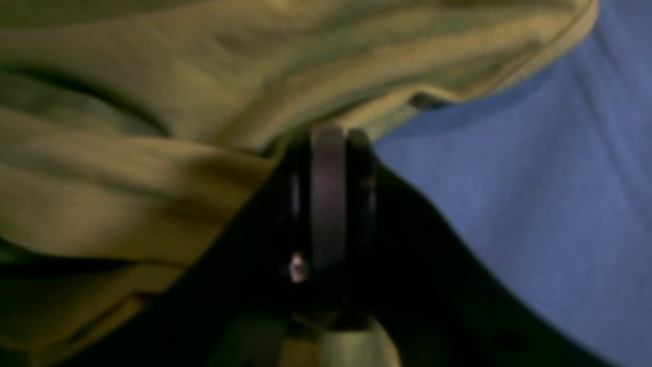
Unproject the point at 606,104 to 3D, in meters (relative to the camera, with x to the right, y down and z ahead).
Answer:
(0.099, -0.028, 0.145)

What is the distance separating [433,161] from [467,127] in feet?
0.058

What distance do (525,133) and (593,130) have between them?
0.023 meters

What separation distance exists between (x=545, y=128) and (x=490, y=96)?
2.2cm

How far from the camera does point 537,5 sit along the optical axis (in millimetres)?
125

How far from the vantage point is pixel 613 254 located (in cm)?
13.7

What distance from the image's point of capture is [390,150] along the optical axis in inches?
6.04

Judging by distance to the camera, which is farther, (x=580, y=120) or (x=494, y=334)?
(x=580, y=120)

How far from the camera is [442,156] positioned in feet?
0.495

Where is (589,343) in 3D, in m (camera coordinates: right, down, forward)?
(0.085, 0.052, 0.134)

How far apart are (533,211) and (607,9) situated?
0.264 feet

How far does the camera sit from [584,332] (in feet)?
0.441

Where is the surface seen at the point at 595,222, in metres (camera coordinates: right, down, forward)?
(0.091, 0.013, 0.139)

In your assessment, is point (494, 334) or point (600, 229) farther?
point (600, 229)

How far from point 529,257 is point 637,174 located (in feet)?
0.153

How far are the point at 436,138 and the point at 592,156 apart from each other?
0.053 meters

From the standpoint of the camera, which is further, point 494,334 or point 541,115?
point 541,115

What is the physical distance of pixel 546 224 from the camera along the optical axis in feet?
0.465

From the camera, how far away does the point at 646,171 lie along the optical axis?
0.139 m

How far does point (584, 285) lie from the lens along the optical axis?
5.38 inches

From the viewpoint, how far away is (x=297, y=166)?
94 mm
